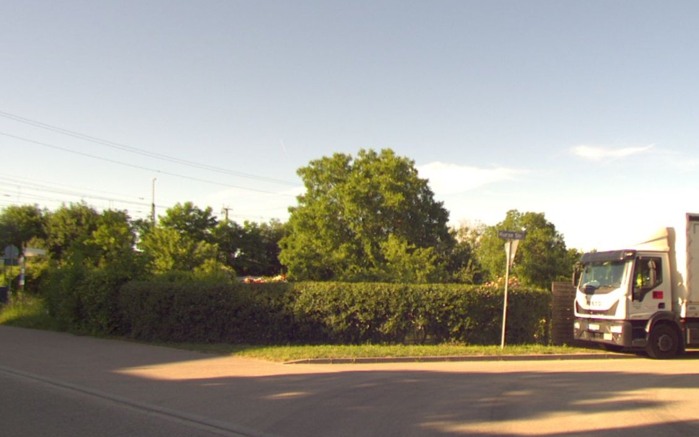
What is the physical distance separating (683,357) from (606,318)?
6.94 ft

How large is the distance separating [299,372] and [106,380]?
11.6 feet

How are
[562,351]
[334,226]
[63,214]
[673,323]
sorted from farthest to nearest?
1. [63,214]
2. [334,226]
3. [562,351]
4. [673,323]

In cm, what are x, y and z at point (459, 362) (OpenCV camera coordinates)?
(251, 317, 1370)

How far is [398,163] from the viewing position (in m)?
58.9

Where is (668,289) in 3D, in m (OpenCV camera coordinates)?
(8.01, 1.72, 14.81)

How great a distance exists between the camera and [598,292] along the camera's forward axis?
1541cm

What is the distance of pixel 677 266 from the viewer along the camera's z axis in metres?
15.0

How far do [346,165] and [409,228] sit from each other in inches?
311

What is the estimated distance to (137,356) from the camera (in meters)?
15.9

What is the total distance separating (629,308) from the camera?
14.5m

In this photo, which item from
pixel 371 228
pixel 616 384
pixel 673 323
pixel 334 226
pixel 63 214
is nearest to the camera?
pixel 616 384

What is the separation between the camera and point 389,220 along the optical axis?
50.0 metres

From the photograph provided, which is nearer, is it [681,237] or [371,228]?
[681,237]

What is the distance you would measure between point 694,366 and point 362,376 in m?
8.41

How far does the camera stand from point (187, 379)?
11595 millimetres

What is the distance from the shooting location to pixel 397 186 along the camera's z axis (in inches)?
2097

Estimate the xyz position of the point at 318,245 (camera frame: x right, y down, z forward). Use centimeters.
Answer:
(-247, 217, 5113)

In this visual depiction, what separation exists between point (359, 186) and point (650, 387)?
42.5 m

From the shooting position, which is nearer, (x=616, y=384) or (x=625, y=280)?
(x=616, y=384)

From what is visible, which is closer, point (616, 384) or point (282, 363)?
point (616, 384)

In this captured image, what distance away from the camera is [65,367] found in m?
14.0

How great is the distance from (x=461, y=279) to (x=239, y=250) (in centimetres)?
3810
